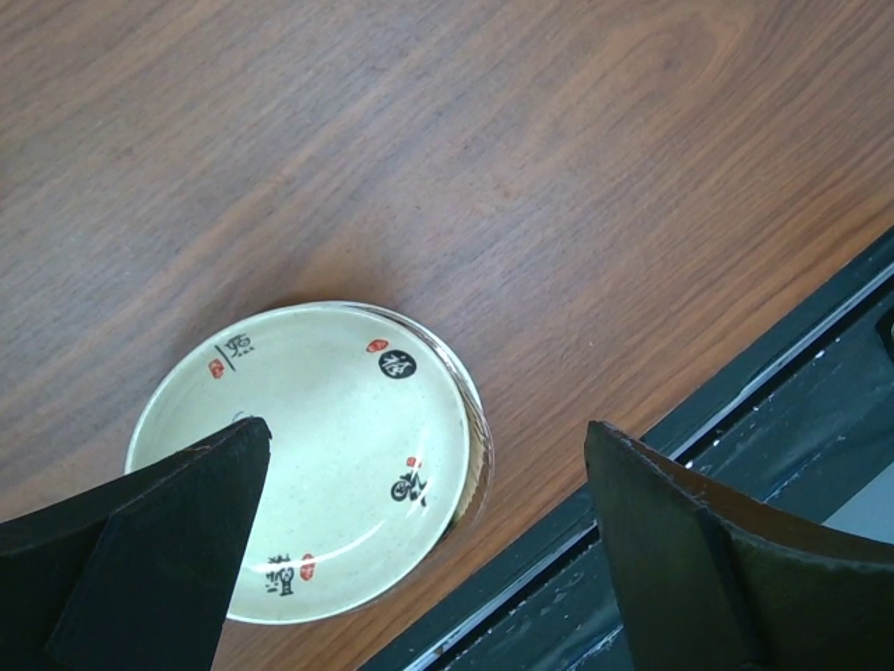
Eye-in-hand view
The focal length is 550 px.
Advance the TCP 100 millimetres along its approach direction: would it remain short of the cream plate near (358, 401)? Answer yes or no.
no
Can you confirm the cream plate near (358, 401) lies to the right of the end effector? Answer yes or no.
no
